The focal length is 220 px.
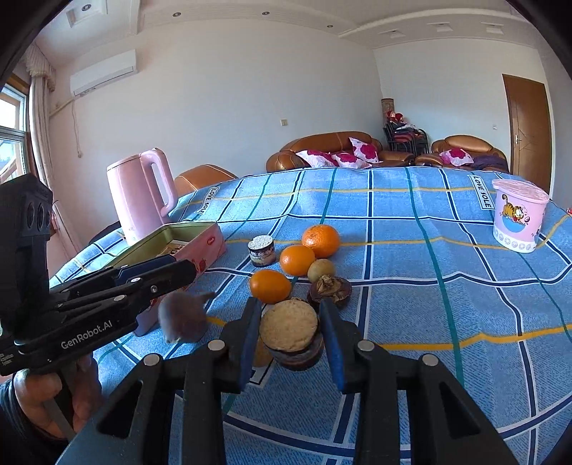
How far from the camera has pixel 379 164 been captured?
8.588 feet

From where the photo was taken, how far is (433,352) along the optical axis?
12.0cm

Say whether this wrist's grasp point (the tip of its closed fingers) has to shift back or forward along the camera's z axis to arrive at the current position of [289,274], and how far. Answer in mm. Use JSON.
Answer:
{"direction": "forward", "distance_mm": 112}

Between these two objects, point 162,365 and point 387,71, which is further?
point 387,71

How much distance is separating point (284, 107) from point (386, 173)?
272.0 cm

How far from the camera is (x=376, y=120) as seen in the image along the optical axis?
344.7 centimetres

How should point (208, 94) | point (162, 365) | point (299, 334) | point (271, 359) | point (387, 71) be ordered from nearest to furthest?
point (162, 365)
point (299, 334)
point (271, 359)
point (208, 94)
point (387, 71)

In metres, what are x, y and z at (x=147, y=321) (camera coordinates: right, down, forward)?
(-0.156, 0.083, 0.197)

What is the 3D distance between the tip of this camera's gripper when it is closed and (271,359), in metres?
0.056

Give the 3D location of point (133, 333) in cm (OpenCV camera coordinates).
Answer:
(-17.5, 9.8, 18.7)

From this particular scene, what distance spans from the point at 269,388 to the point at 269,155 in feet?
9.158

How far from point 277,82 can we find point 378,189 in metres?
2.858

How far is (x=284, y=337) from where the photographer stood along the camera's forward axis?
10.2cm

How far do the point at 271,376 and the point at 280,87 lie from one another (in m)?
3.134

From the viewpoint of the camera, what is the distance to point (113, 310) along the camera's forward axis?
0.242 ft

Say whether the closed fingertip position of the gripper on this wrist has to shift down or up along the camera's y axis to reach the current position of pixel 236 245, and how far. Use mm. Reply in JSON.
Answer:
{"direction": "up", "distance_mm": 38}

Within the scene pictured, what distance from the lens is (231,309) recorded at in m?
0.207

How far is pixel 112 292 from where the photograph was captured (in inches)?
3.53

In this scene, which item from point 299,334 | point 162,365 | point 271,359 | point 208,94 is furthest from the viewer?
point 208,94

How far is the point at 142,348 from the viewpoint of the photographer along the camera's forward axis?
16.8 cm

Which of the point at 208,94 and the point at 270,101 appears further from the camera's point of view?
the point at 270,101

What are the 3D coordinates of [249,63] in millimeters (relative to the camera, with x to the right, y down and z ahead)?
(-497, -2311, 2025)

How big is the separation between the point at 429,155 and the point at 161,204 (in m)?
3.488

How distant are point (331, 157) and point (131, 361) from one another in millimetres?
2622

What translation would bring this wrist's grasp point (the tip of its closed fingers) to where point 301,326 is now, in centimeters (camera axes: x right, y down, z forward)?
(0.5, 0.3, -2.5)

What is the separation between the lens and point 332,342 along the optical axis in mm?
80

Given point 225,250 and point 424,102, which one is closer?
point 225,250
